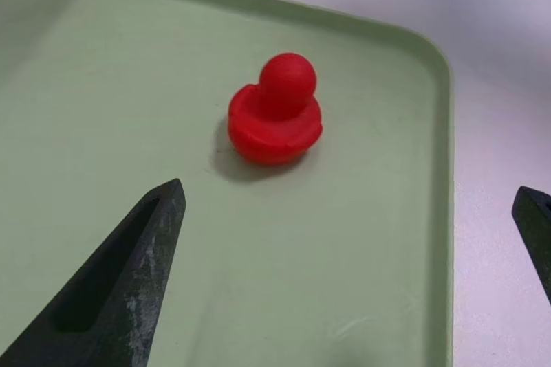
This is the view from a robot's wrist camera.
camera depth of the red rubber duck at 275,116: 20.4 cm
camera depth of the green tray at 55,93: 22.2 cm
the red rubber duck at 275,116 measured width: 4.9 cm
